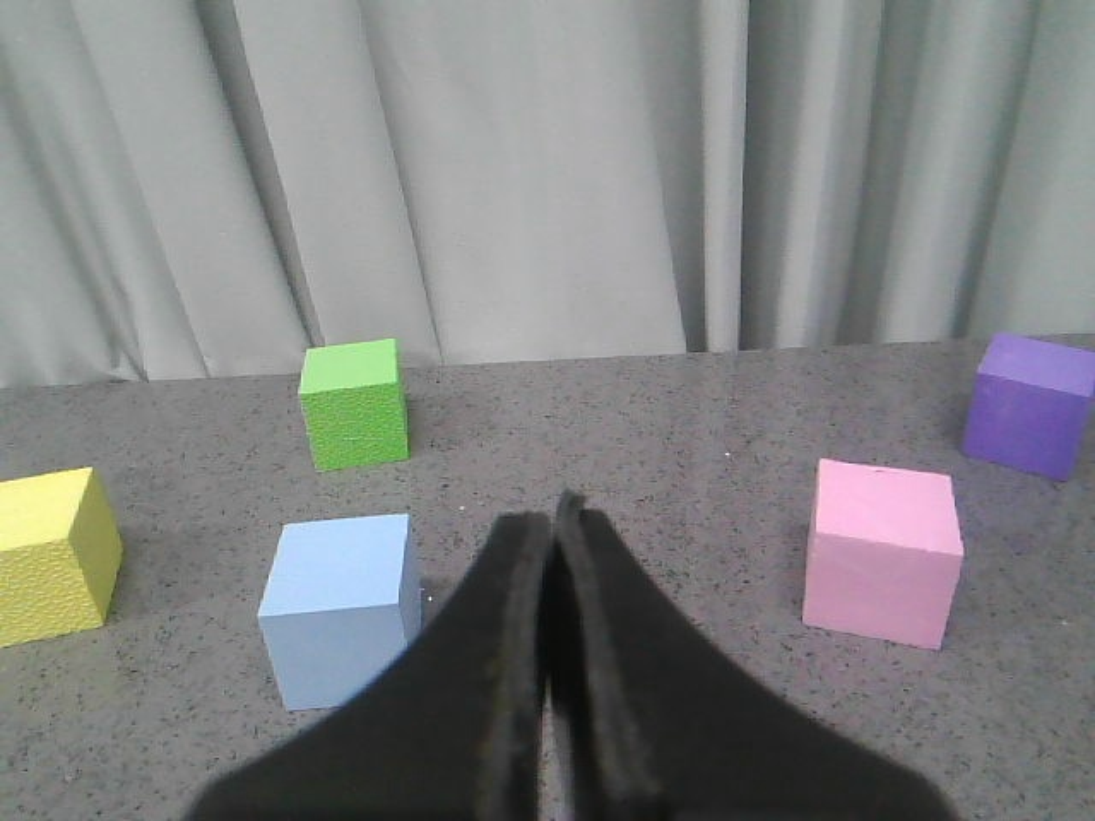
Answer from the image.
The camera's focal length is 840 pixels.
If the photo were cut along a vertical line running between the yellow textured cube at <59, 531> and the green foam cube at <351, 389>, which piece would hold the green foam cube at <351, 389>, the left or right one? right
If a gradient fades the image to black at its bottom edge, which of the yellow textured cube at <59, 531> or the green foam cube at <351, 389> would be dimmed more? the yellow textured cube
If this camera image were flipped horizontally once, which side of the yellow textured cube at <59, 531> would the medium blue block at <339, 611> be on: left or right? left
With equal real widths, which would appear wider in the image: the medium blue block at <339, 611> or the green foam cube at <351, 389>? the medium blue block
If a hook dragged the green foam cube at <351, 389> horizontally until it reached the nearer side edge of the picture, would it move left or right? left
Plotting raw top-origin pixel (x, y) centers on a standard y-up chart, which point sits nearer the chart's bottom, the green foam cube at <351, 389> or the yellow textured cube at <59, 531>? the green foam cube
